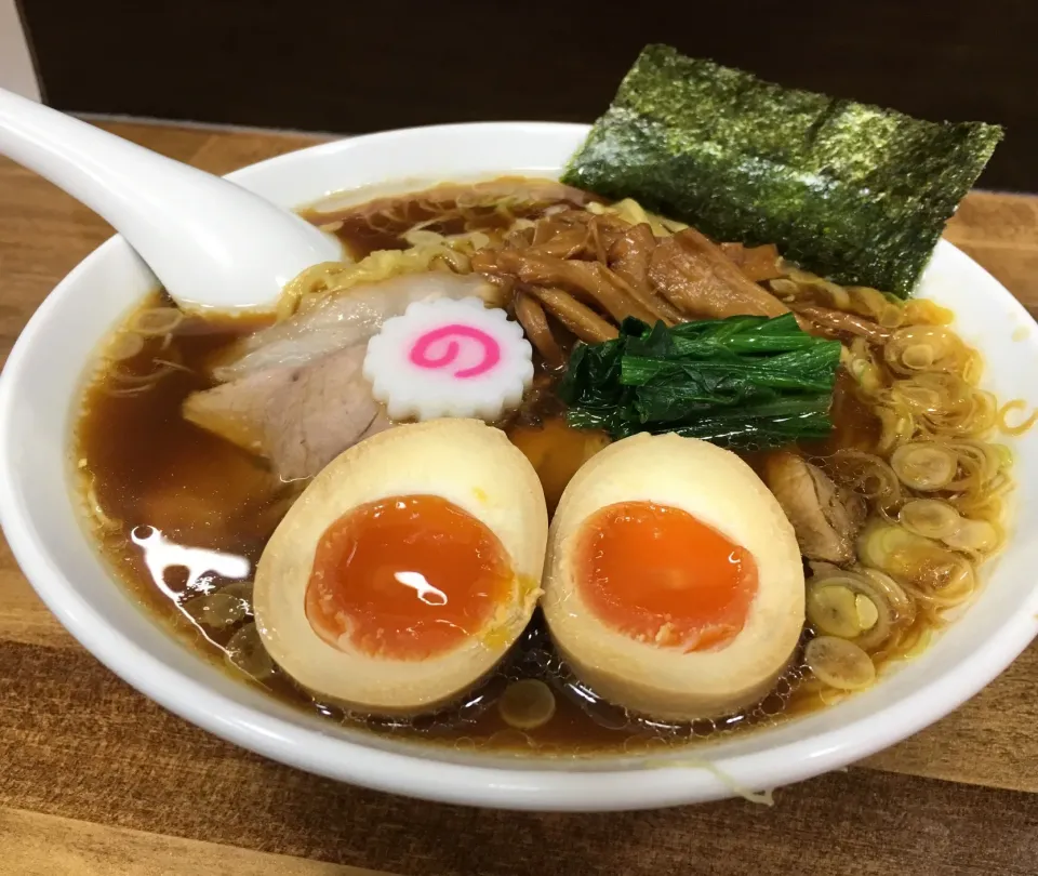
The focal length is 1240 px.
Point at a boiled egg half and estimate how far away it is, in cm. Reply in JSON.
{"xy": [406, 567], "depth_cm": 19.6}
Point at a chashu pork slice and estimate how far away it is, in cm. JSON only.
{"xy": [315, 373], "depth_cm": 24.4}
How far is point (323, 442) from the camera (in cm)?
23.1
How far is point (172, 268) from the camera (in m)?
0.261
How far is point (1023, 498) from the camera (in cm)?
21.9
